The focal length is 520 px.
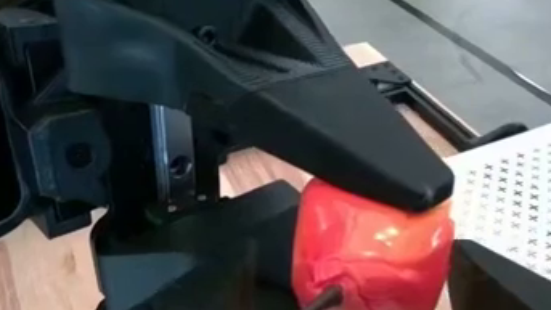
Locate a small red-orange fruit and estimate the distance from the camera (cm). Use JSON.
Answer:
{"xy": [371, 252], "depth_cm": 8.4}

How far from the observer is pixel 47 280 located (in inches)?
19.59

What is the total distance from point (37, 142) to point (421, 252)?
0.093 meters

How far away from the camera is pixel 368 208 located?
0.282ft

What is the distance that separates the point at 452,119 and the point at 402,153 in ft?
1.948

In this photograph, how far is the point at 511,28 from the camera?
8.894ft

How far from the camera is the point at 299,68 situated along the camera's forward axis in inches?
4.12

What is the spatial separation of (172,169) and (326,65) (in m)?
0.060

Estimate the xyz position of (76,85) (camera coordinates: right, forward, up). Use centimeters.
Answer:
(-4.1, 11.0, 1.4)

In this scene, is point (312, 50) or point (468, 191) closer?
point (312, 50)

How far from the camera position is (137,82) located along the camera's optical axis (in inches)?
4.26

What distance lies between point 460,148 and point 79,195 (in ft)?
1.817

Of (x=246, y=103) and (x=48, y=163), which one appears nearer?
(x=246, y=103)

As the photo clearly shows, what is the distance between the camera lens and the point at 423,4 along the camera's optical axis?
9.808ft

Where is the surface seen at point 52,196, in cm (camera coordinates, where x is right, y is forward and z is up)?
(-5.6, 13.4, -1.1)

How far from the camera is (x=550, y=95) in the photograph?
2.195 meters

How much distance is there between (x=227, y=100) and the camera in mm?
99

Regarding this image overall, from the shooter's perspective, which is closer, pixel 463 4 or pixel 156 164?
pixel 156 164
